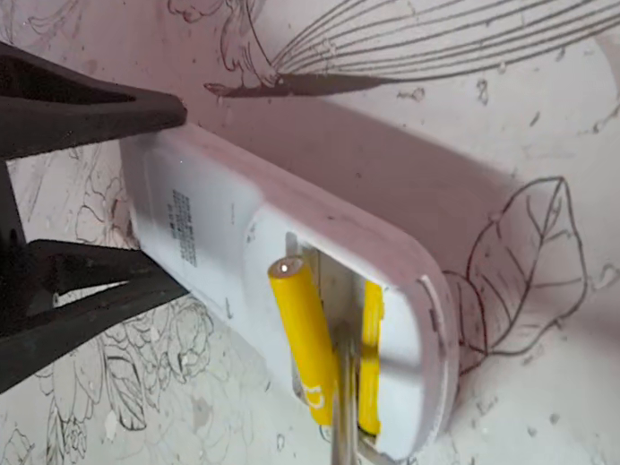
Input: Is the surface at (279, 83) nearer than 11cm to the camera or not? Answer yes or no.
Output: no
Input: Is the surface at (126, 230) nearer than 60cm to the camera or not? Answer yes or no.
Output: yes
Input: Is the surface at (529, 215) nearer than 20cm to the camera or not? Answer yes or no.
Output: yes
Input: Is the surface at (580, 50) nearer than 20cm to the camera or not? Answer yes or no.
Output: yes
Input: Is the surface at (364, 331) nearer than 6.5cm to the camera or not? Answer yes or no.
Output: no
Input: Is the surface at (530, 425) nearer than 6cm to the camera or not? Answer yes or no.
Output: no
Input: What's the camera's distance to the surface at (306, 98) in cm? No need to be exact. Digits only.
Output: 20
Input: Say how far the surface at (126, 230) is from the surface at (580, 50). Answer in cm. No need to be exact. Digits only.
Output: 21
